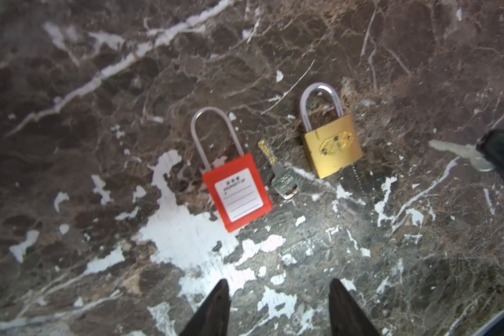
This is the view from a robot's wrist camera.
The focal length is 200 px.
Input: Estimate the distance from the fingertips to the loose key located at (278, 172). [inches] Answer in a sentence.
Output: The loose key located at (278, 172) sits 3.9 inches from the gripper's fingertips.
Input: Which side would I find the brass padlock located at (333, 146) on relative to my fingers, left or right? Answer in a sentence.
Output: Relative to the end effector, the brass padlock located at (333, 146) falls on the right.
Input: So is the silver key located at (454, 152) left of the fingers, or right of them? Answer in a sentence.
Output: Compared with the jaws, the silver key located at (454, 152) is off to the right.
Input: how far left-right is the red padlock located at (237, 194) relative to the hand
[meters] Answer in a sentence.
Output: The horizontal offset in the image from the tool tip to the red padlock located at (237, 194) is 0.028 meters left.
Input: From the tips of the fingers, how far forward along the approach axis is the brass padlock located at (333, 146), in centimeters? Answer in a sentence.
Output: The remaining forward travel before the fingers are even with the brass padlock located at (333, 146) is 10.2 centimeters.
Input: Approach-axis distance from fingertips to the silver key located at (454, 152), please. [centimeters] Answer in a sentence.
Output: The remaining forward travel before the fingers are even with the silver key located at (454, 152) is 15.6 centimeters.
